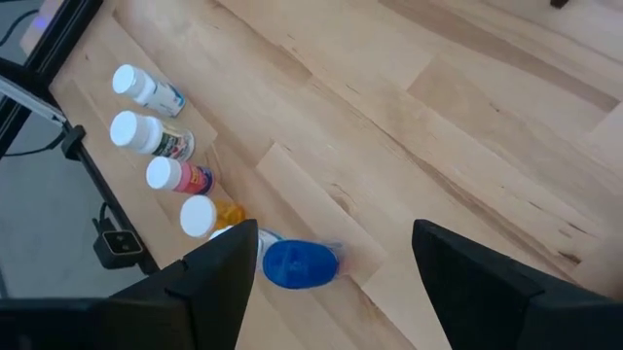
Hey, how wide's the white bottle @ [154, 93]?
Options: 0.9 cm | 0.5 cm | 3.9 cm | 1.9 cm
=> 3.9 cm
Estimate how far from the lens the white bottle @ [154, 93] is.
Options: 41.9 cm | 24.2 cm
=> 41.9 cm
